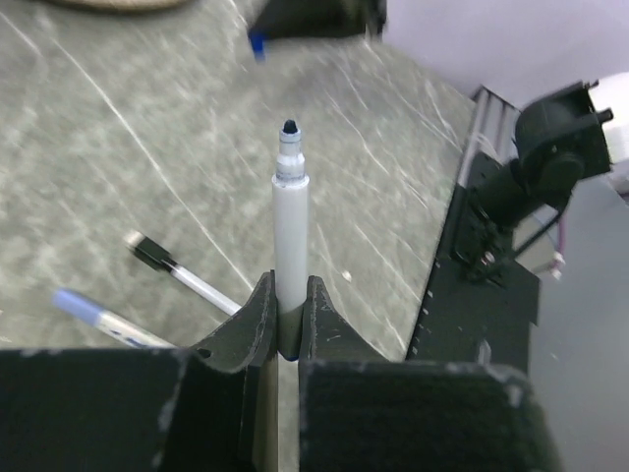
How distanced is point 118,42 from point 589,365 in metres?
0.57

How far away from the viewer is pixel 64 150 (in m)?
0.29

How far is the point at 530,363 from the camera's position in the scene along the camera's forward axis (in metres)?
0.36

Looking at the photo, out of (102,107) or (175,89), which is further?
(175,89)

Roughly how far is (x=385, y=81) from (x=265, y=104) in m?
0.21

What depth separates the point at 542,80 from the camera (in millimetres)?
599

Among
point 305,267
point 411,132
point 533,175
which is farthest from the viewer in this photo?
point 411,132

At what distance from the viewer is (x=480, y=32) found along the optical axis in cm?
58.6

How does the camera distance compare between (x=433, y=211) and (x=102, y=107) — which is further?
(x=433, y=211)

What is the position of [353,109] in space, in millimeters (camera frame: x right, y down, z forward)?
(49, -157, 467)

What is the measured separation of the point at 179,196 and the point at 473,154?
0.39 m

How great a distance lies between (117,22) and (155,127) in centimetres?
14.5

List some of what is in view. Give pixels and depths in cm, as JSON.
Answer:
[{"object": "black-ended pen", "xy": [187, 278], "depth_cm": 27.1}, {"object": "blue-ended pen", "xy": [98, 317], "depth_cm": 23.5}, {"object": "white pen", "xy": [290, 231], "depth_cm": 9.5}, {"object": "grey marbled worktop", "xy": [118, 128], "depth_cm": 32.3}]

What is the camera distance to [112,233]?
0.901 feet

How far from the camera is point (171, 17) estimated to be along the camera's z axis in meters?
0.43

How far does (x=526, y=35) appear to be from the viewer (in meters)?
0.57

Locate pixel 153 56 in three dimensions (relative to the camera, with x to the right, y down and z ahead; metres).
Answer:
(-0.160, -0.183, 0.383)

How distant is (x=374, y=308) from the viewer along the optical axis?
1.078 ft
